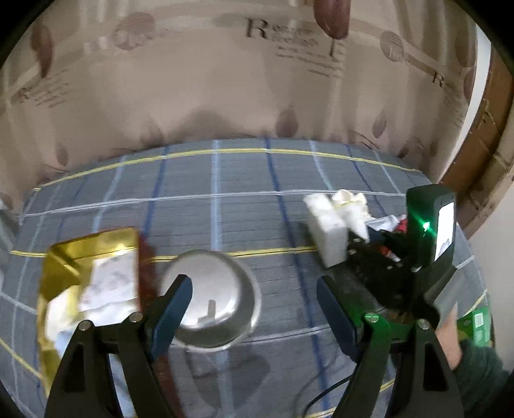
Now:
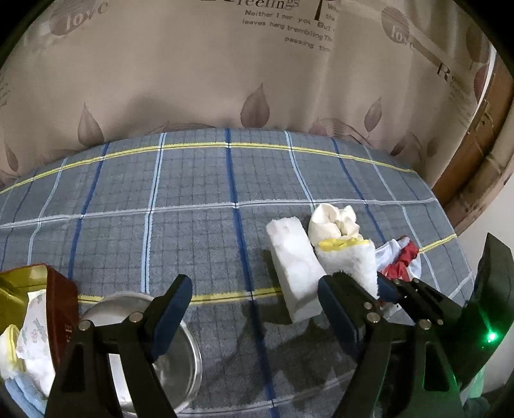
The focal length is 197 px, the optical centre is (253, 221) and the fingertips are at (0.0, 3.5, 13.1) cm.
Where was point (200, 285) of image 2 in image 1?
[256, 243]
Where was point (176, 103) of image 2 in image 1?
[226, 117]
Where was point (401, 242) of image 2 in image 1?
[399, 217]
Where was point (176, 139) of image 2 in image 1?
[226, 144]
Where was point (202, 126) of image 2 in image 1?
[245, 136]
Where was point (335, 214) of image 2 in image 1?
[350, 196]
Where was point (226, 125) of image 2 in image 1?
[265, 135]
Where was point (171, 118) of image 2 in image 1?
[220, 129]
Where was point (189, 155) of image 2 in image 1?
[238, 157]
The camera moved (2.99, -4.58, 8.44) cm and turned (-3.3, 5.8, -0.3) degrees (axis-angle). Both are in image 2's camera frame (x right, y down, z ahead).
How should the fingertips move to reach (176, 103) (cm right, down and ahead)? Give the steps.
In image 1: (226, 117)
Lens distortion: too large to triangulate
Estimated depth ≈ 24.3 cm
Right of the camera ≈ -11.6 cm
Down from the camera ≈ -17.8 cm
Offset = (right, down, depth) - fingertips = (-11.6, -17.8, 24.3) - (0.0, 3.5, 13.1) = (-11.6, -21.3, 11.2) cm
Between the fingers? no
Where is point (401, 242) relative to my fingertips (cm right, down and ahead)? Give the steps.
In image 1: (399, 217)
Lens distortion: too large to triangulate
Estimated depth ≈ 19.3 cm
Right of the camera ≈ 18.2 cm
Down from the camera ≈ 2.6 cm
Offset = (right, down, depth) - fingertips = (18.2, 2.6, 19.3) - (0.0, 3.5, 13.1) = (18.2, -0.9, 6.2) cm
Between the fingers? no
